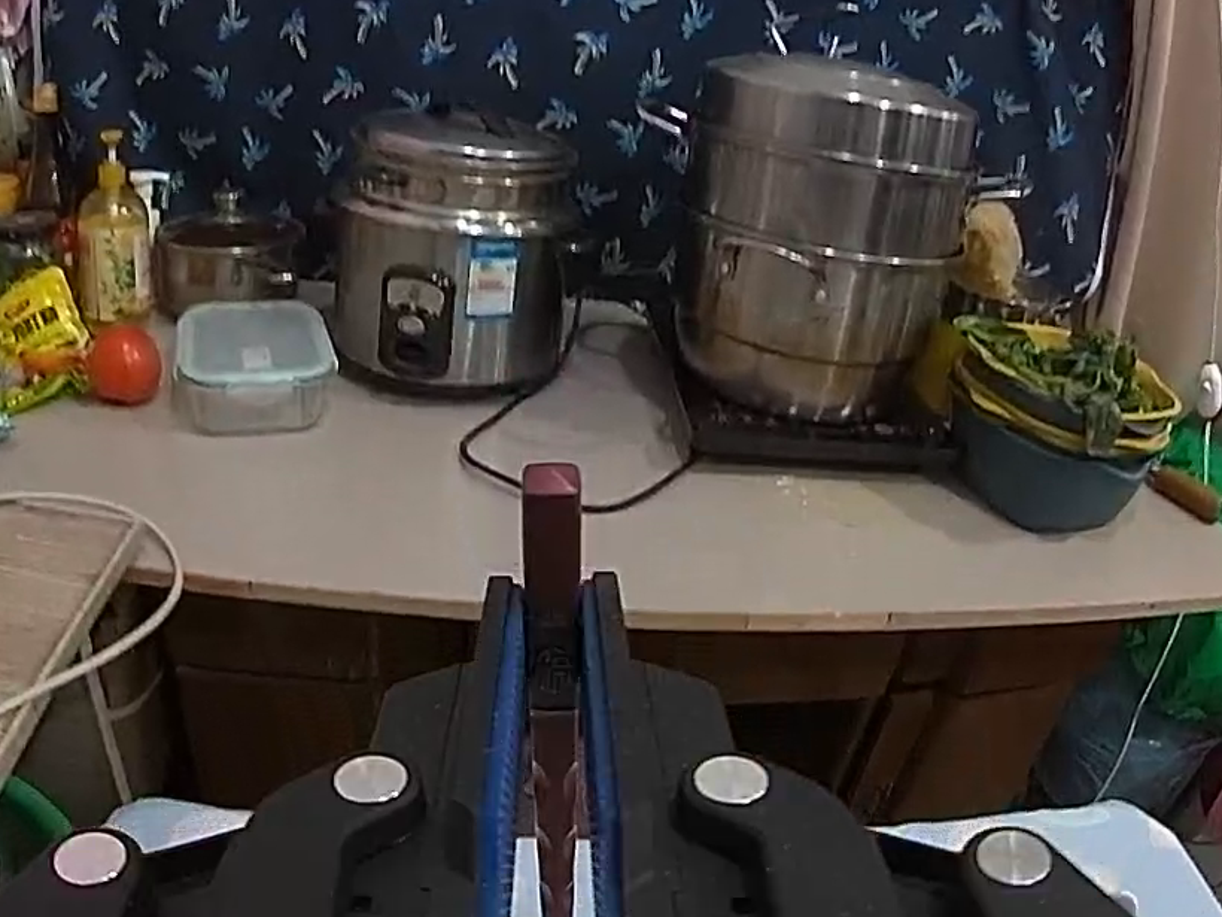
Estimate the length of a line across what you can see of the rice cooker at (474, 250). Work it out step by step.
Real size ≈ 23.0 cm
Opposite edges: (337, 247), (570, 253)
Apparent size = sqrt((570 - 337)^2 + (253 - 247)^2) = 233 px
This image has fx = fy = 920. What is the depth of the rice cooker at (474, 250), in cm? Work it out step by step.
Depth = focal length * real size / apparent size = 920 * 23.0 / 233 = 90.8 cm
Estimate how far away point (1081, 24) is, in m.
1.020
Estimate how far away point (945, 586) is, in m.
0.691
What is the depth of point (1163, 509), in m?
0.835
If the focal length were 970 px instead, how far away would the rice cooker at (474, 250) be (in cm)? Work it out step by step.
Depth = focal length * real size / apparent size = 970 * 23.0 / 233 = 95.8 cm
